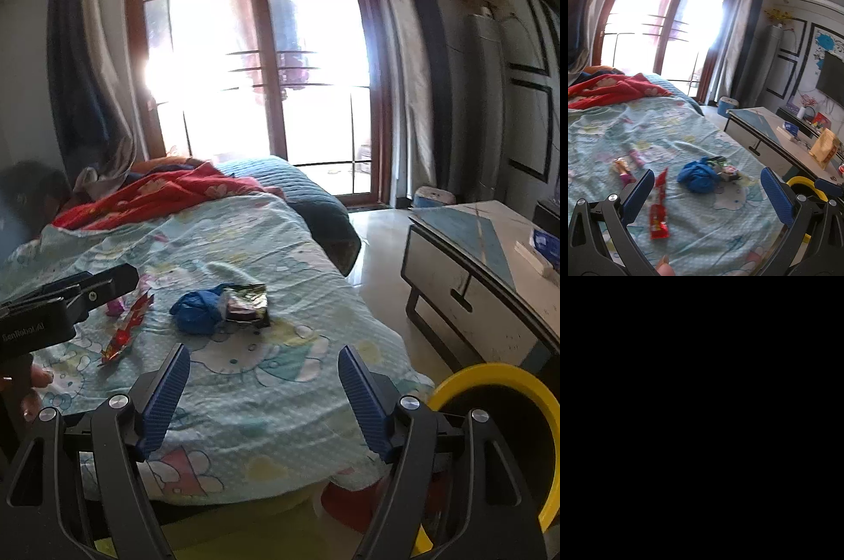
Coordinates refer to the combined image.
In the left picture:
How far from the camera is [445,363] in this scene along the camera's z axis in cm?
81.6

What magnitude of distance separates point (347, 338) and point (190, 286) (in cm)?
21.7

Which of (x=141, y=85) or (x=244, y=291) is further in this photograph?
(x=141, y=85)

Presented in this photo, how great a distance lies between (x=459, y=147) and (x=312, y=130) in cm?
118.7

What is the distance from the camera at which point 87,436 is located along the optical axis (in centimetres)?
5.6

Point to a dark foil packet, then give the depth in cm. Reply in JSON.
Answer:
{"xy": [247, 303], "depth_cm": 28.1}

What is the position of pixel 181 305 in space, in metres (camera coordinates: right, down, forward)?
(-0.109, 0.029, 0.280)

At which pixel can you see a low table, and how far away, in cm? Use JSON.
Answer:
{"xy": [481, 267], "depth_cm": 56.9}

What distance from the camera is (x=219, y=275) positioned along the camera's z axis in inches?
14.29

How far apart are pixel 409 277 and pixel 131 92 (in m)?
1.746

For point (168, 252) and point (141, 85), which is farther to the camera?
point (141, 85)

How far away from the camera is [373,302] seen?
1136 millimetres

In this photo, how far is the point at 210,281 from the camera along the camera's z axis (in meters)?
0.352

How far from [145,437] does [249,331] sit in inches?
8.27

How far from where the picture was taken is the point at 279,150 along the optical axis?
1.633 m

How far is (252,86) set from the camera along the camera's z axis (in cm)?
137.8

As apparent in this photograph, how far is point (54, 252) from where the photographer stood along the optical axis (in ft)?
1.514

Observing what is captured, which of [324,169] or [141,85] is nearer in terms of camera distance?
[141,85]

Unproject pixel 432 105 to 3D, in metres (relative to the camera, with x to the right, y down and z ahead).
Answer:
(1.035, -1.157, 1.256)
